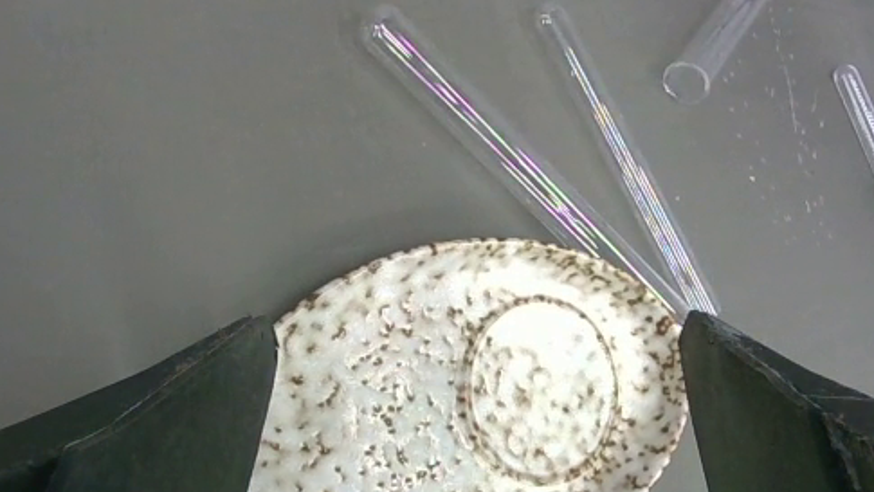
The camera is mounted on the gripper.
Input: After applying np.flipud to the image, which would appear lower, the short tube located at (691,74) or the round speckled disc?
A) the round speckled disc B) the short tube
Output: B)
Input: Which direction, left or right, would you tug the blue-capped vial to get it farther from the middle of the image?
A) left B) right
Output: B)
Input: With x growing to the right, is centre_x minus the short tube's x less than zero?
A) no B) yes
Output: B)
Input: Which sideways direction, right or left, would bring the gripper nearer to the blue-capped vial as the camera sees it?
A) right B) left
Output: A)
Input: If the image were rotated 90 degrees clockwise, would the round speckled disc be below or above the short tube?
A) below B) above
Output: B)
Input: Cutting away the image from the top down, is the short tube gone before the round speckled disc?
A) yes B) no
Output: A)
